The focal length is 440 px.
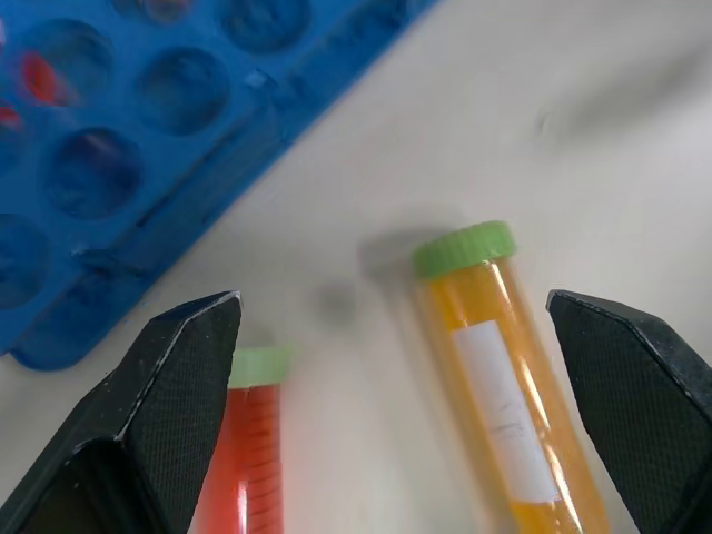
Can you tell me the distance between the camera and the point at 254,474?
0.435ft

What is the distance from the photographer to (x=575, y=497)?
5.19 inches

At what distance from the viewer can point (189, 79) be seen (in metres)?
0.135

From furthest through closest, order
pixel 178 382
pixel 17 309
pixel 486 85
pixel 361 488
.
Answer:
1. pixel 486 85
2. pixel 361 488
3. pixel 17 309
4. pixel 178 382

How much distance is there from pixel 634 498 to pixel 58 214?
0.500 feet

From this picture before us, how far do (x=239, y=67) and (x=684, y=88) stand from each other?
0.173 metres

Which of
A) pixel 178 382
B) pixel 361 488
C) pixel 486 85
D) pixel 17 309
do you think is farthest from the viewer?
pixel 486 85

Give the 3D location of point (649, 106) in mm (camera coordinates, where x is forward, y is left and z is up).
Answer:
(173, -116, 65)

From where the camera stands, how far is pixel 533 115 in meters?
0.174

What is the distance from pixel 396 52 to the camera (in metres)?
0.181

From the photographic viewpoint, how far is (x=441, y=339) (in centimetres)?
16.3

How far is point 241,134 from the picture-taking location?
14.2 centimetres

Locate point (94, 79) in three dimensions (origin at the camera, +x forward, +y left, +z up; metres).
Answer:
(0.133, 0.080, 0.058)

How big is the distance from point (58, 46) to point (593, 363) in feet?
0.561

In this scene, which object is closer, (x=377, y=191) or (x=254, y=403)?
(x=254, y=403)

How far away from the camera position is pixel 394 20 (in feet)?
0.590

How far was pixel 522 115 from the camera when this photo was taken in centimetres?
17.5

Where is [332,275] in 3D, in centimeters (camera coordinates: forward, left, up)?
(16.6, 0.9, -0.2)

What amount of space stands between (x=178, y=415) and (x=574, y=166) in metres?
0.163

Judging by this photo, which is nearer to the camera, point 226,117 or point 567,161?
point 226,117

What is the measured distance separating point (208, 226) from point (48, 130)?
0.190 feet

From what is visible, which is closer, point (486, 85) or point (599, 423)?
point (599, 423)

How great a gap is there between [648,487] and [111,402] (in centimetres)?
8.1
